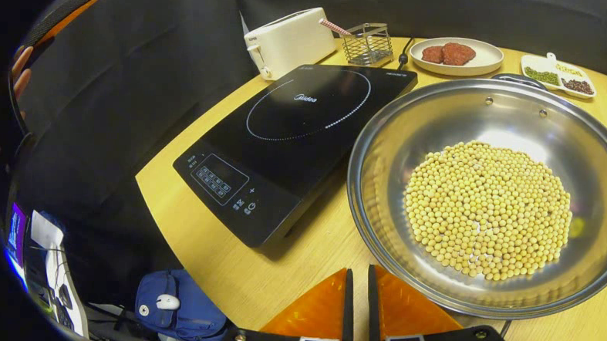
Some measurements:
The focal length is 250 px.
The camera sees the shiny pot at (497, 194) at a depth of 18.1 centimeters.
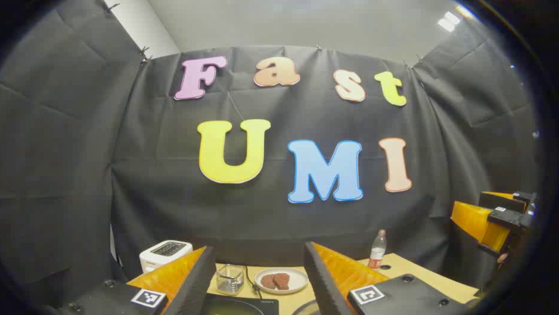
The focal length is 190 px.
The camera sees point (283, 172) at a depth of 86.4 centimeters.
